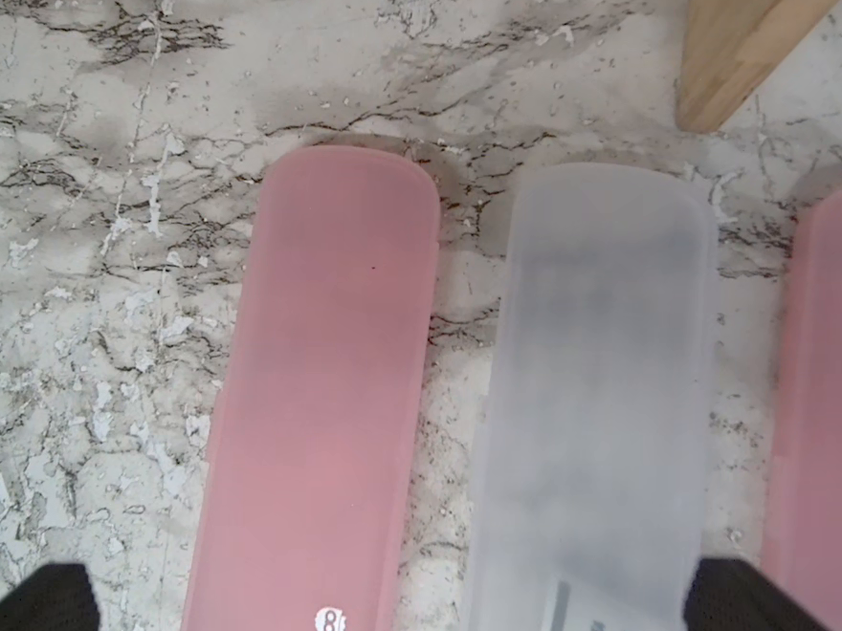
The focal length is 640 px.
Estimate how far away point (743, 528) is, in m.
0.228
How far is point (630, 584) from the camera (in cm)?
22.8
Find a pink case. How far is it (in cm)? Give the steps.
Position in the image: (287, 616)
Edges: (209, 458), (407, 489)
Span in the image = √((407 − 209)² + (489 − 458)²) = 200 px
True span ≈ 7.6 cm
Depth = focal length × true span ÷ span in the image = 640 × 7.6 ÷ 200 = 24.3 cm
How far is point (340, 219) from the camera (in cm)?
25.2
